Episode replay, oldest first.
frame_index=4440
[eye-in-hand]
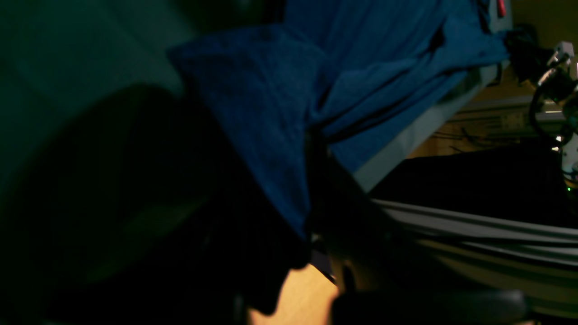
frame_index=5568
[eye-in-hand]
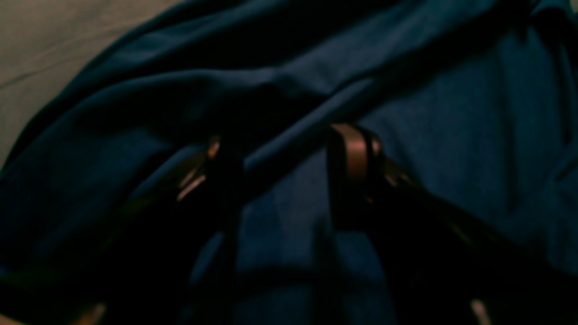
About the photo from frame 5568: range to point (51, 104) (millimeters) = 128
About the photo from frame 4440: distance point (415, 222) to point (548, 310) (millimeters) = 127
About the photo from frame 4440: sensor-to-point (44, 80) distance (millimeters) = 77
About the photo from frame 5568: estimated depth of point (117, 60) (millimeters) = 135
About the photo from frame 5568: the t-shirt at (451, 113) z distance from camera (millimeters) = 154
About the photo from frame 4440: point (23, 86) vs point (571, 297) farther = point (571, 297)
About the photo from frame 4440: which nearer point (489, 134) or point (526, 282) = point (526, 282)
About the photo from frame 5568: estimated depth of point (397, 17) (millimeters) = 164
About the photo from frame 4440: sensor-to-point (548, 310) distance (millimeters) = 205
